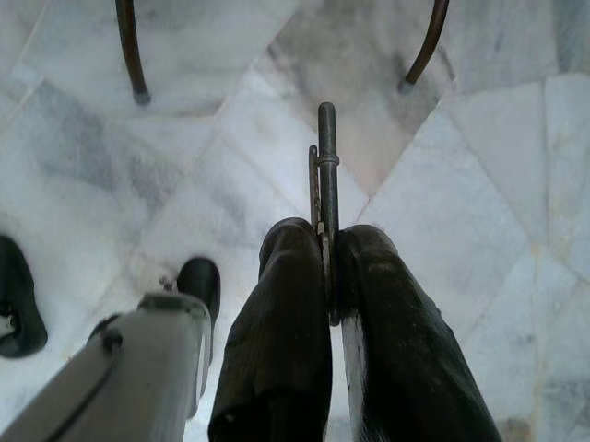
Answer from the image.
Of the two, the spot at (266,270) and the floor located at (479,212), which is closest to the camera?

spot at (266,270)

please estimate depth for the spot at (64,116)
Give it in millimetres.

582

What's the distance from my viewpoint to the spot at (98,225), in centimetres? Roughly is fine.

59

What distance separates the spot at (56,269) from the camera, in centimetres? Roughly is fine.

59

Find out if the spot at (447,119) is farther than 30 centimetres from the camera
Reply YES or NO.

YES.

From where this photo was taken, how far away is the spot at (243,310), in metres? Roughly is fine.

0.07

